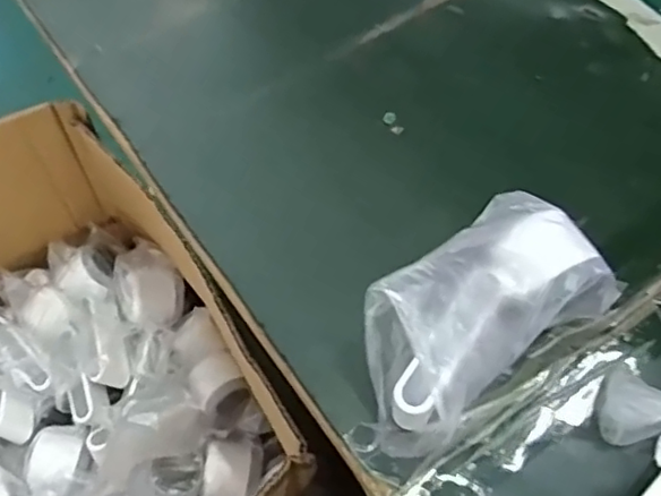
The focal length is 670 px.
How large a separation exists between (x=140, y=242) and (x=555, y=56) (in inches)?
18.88

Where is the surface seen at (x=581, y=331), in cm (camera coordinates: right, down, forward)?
(16.2, 5.4, 43.3)

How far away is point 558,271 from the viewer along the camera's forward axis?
393mm

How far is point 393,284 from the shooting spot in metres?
0.353

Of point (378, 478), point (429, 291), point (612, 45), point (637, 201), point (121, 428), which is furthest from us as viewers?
point (121, 428)

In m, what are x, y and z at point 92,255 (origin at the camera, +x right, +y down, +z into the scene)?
(-0.260, 0.008, 0.733)

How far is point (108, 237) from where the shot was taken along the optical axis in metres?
0.835

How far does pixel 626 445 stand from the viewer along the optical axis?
39.2cm

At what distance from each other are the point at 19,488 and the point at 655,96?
2.116ft

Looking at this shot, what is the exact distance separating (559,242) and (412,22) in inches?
10.50

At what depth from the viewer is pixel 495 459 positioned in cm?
38.9

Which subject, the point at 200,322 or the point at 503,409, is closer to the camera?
the point at 503,409

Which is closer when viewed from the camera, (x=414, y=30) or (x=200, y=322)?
(x=414, y=30)

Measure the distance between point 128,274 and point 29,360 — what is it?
129 millimetres

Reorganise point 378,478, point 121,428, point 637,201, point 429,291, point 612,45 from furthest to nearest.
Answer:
point 121,428
point 612,45
point 637,201
point 378,478
point 429,291

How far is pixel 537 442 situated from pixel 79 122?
519mm

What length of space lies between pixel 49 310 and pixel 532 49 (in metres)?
0.535

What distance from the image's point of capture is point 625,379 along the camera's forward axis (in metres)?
0.404

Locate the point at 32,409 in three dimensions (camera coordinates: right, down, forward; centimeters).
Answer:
(-30.2, 16.3, 67.9)

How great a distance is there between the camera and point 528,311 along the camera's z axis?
0.388 metres

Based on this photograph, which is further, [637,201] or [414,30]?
[414,30]

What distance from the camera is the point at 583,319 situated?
1.421 feet

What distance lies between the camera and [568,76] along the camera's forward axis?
0.543 meters
